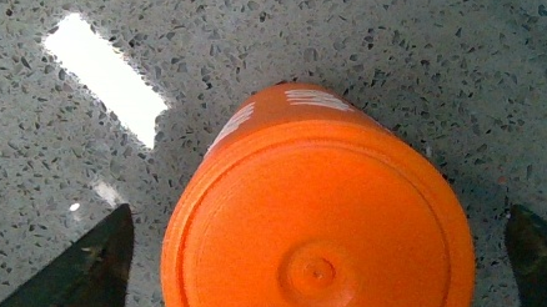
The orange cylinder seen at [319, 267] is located 3cm from the end effector's fingertips.
